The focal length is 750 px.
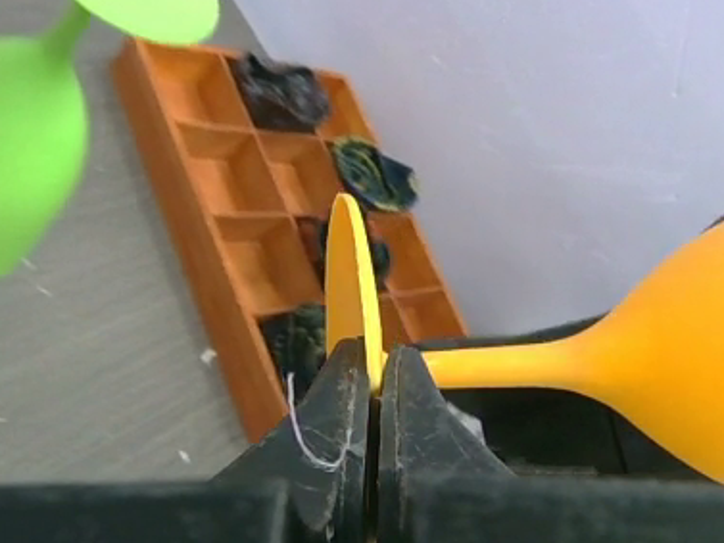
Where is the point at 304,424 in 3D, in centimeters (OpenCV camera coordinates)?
(-0.8, 2.0, 10.0)

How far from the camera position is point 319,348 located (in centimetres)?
55.3

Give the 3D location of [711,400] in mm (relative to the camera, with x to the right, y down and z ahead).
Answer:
(70, 26, 148)

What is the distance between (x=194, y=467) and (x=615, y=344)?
1.357ft

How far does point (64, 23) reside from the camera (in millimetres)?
274

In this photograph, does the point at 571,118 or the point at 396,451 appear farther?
the point at 571,118

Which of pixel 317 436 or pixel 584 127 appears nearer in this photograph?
pixel 317 436

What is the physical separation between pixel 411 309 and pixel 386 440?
2.125ft

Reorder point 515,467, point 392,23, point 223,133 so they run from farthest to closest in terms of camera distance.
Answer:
point 392,23
point 223,133
point 515,467

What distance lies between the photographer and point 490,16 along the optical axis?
0.74m

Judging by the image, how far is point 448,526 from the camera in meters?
0.04

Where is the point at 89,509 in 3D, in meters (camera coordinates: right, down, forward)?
(-0.012, 0.011, 0.034)

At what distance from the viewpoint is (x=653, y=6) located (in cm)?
66.4

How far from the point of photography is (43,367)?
0.48 m

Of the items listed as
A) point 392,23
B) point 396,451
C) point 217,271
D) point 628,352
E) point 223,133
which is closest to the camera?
point 396,451

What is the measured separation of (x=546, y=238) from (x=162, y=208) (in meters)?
0.39

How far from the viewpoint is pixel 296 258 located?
2.061 ft

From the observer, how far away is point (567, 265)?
0.78 metres

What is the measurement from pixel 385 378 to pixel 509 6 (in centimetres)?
67.8

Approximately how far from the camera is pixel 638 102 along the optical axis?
0.69 m

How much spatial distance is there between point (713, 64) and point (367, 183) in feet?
1.09

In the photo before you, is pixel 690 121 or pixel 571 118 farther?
pixel 571 118

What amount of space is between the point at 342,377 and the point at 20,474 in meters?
0.38
